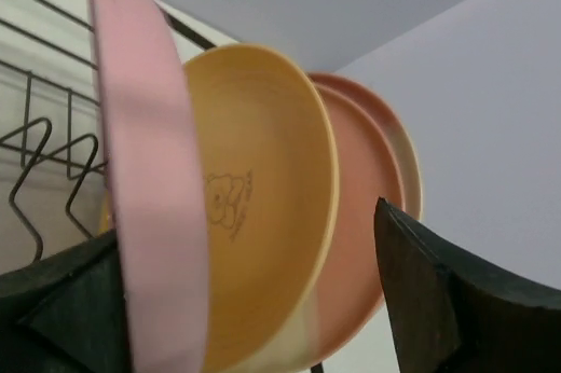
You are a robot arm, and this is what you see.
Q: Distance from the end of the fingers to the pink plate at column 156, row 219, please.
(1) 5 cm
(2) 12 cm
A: 1
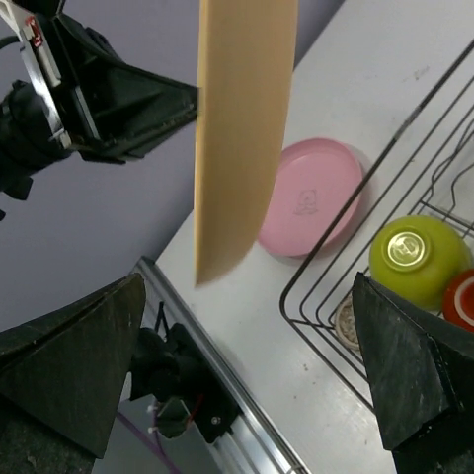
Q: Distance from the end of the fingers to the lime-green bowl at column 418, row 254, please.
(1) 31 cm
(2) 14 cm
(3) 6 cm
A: 1
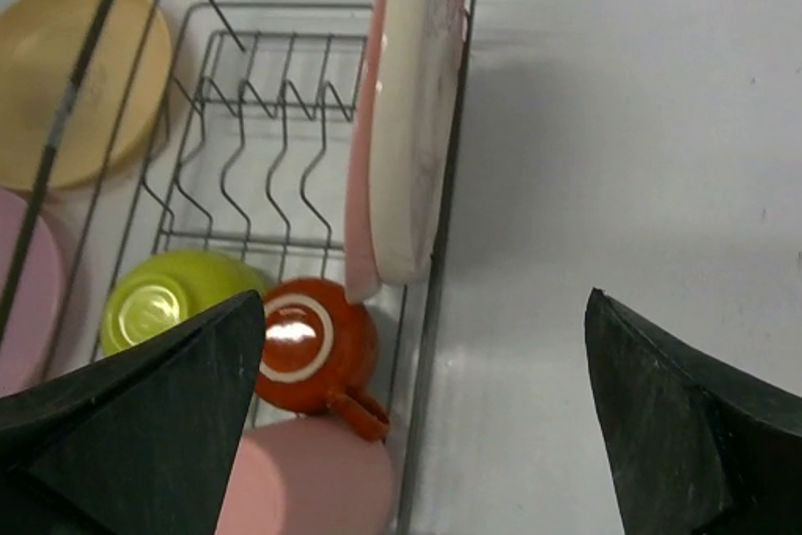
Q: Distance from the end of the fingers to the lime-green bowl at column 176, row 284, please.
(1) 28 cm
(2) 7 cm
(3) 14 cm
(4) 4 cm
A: 1
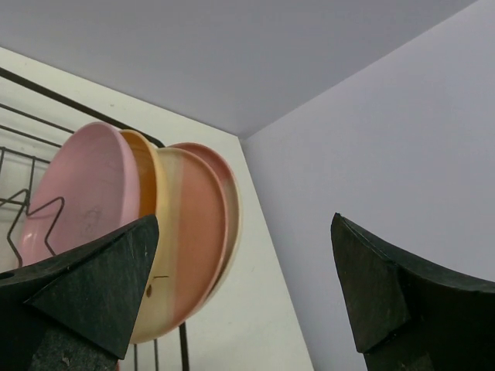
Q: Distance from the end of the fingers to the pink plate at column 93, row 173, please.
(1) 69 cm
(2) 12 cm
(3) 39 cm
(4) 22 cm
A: 4
